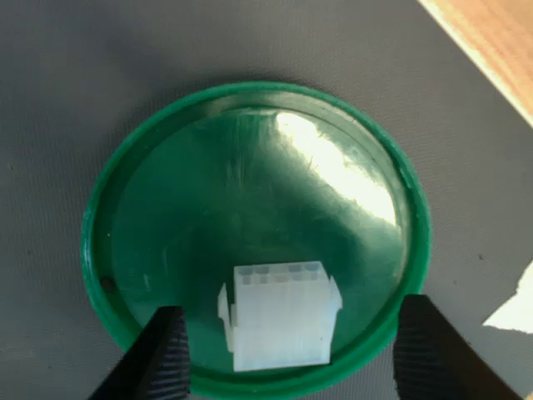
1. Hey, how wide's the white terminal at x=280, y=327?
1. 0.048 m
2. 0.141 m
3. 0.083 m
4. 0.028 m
4
